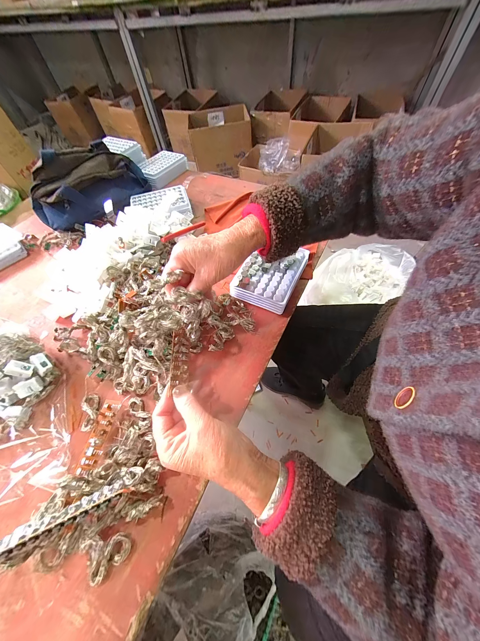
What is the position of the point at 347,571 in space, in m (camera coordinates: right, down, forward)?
(0.090, 0.211, 0.188)

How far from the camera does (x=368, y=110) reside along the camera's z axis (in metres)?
1.640

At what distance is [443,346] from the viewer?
18.8cm

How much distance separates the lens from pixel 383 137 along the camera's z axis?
0.843 ft

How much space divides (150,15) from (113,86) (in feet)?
3.956

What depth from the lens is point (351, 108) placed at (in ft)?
5.199

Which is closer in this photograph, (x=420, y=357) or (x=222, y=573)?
(x=420, y=357)

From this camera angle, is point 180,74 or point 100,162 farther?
point 180,74

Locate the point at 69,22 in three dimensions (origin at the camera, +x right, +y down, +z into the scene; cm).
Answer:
(-97.6, -170.4, 128.1)

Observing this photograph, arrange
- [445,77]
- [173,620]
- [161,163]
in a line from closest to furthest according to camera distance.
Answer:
[173,620]
[161,163]
[445,77]

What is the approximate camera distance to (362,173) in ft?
0.860

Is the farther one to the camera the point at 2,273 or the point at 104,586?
the point at 2,273

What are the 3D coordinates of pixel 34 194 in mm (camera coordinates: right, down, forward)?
(-430, -264, 468)

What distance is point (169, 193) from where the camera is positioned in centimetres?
51.0

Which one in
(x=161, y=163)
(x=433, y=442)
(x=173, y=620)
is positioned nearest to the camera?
(x=433, y=442)

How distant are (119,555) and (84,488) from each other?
2.91 inches

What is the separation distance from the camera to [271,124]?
4.362ft

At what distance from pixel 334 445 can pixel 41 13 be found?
2.606 meters

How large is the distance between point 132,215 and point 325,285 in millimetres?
626

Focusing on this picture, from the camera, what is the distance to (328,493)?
217 mm

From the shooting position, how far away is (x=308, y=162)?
3.416 ft

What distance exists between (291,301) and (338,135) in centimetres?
143.0

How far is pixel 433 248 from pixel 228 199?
18.03 inches
